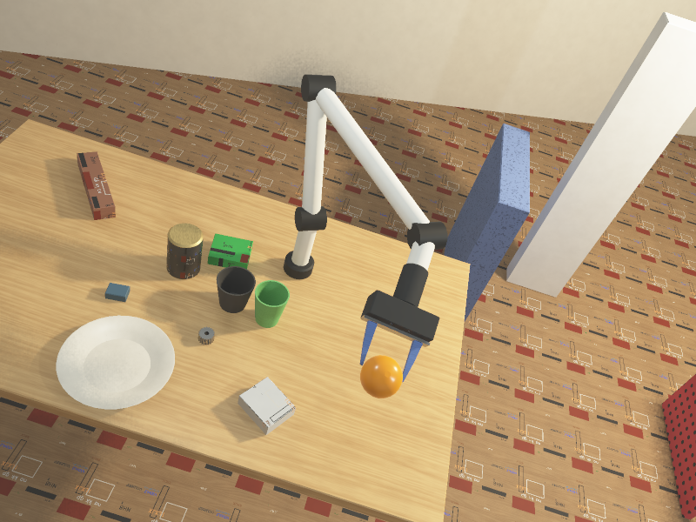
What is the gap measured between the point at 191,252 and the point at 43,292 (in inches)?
12.13

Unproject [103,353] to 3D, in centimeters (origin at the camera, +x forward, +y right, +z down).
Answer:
(120.1, -47.4, 18.0)

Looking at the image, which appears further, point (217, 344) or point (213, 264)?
point (213, 264)

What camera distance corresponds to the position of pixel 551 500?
2.141 m

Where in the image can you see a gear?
[206, 336]

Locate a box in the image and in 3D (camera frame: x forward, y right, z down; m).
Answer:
(96, 185), at (1.460, -0.595, -0.178)

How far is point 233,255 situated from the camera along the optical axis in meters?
1.422

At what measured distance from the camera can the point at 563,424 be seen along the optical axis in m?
2.378

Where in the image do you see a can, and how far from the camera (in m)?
(184, 250), 1.306 m

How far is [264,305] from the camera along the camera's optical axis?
1.272 m

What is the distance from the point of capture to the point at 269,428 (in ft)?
3.781

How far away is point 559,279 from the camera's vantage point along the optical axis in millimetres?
2784

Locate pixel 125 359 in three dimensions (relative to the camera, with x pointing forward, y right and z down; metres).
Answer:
(1.203, -0.432, 0.192)

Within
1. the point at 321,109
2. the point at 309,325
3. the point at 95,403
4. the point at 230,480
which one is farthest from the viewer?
the point at 230,480

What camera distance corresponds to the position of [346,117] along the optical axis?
121.5cm

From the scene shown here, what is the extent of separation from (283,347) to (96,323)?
1.236 feet

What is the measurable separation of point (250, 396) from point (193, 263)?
1.104 ft

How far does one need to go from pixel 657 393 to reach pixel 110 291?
2278 millimetres

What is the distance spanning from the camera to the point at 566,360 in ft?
8.560

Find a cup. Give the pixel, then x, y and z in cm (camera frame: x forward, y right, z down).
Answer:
(270,297), at (134.5, -16.9, 7.9)

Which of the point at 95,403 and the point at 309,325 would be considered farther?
the point at 309,325
